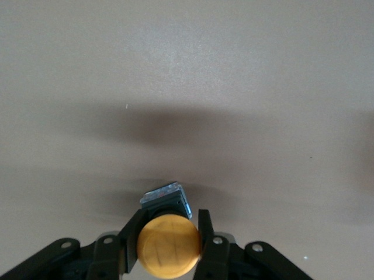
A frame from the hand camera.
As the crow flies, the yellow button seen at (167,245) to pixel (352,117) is 190 mm.
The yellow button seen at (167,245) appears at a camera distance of 131 mm.
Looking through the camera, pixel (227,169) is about 204 mm away.
